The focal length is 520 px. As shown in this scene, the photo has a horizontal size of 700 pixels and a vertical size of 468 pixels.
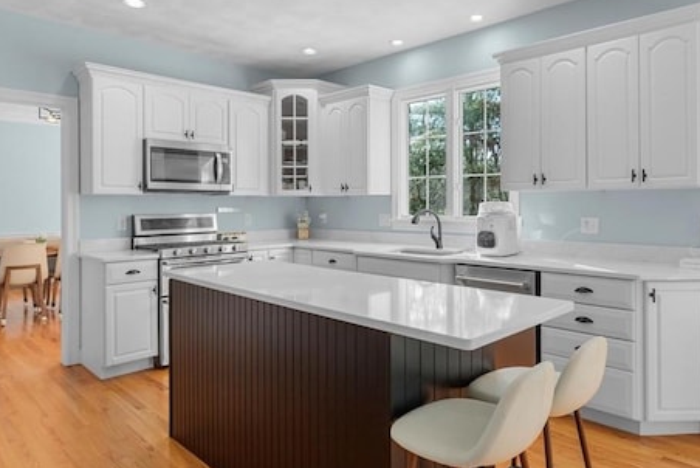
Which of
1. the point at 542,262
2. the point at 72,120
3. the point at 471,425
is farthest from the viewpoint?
the point at 72,120

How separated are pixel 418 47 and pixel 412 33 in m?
0.37

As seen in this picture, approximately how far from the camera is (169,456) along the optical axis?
9.00ft

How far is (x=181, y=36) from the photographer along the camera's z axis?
4.35 meters

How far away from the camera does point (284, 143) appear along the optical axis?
5065 mm

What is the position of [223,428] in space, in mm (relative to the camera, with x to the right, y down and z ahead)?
(-579, 899, 2518)

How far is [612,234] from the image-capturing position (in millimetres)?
3368

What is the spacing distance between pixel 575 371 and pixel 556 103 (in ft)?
7.02

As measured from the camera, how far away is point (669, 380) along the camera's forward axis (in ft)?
9.01

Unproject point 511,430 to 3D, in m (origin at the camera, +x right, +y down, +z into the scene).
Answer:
(0.42, 0.51, 1.36)

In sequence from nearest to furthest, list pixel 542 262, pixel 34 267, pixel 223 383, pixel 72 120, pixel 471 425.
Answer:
pixel 471 425, pixel 223 383, pixel 542 262, pixel 72 120, pixel 34 267

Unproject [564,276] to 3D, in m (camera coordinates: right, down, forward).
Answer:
(1.27, 0.25, 3.03)

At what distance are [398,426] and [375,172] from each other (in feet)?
10.8

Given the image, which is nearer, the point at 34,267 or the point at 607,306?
the point at 607,306

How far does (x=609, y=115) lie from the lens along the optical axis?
305 cm

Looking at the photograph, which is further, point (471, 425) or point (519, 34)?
point (519, 34)

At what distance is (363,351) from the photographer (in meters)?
1.78

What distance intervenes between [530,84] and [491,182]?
0.91m

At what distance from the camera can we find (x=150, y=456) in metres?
2.75

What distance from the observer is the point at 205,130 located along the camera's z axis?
4.63 metres

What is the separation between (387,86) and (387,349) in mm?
3612

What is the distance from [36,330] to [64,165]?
2201 millimetres

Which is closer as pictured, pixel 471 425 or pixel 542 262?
pixel 471 425
